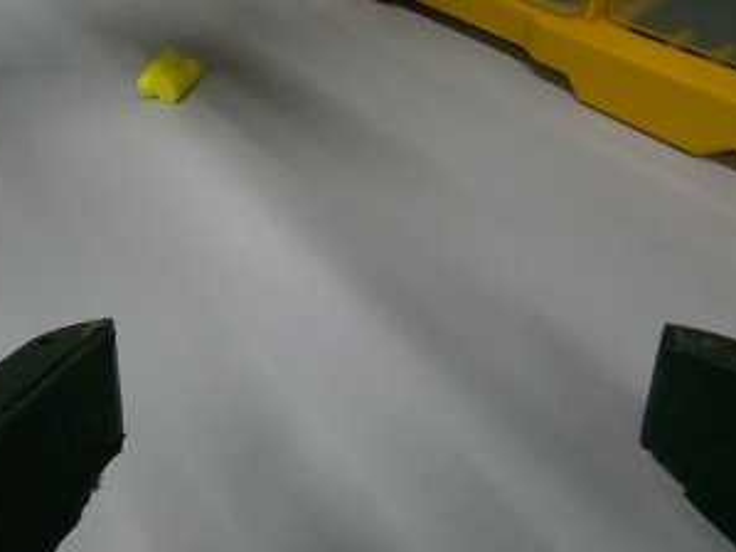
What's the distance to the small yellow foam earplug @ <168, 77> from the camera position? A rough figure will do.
24 cm
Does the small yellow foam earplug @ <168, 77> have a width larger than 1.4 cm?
Yes
